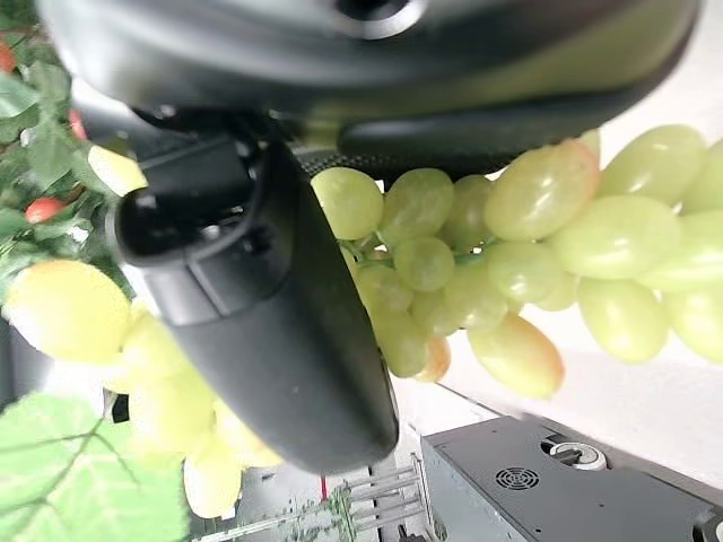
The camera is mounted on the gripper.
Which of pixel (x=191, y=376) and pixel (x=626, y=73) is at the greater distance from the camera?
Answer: pixel (x=191, y=376)
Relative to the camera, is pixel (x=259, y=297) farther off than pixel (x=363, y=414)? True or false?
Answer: False
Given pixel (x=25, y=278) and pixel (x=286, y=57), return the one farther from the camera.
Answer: pixel (x=25, y=278)
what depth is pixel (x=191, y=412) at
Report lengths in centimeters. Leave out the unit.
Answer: 10.0
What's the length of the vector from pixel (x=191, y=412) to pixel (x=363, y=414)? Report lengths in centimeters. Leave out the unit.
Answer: 5.1
